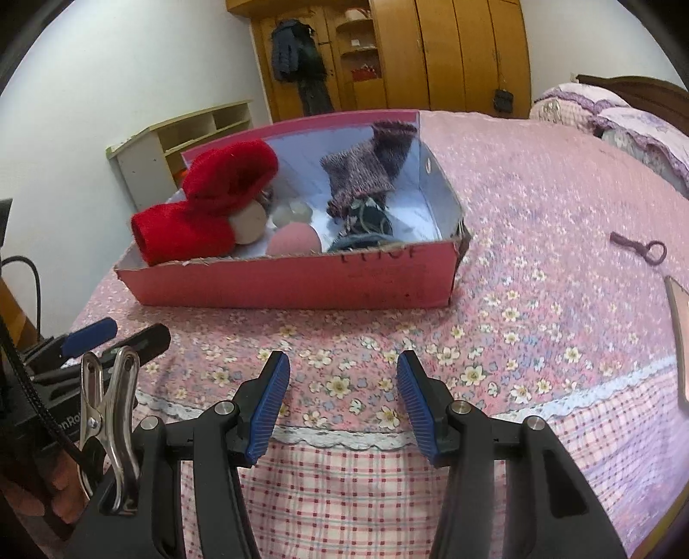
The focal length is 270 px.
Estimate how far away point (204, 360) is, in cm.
15.1
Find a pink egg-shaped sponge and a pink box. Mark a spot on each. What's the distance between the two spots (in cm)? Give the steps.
Pink egg-shaped sponge: at (297, 237), depth ≈ 17.0 cm
Pink box: at (412, 274), depth ≈ 14.1 cm
Offset across the image ≈ 7.2 cm
Depth offset = 17.0 - 14.1 = 2.9 cm
Total distance = √(offset across the image² + depth offset²) = √(7.2² + 2.9²) = 7.8 cm
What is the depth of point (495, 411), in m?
0.10
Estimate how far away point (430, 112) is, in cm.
93.7
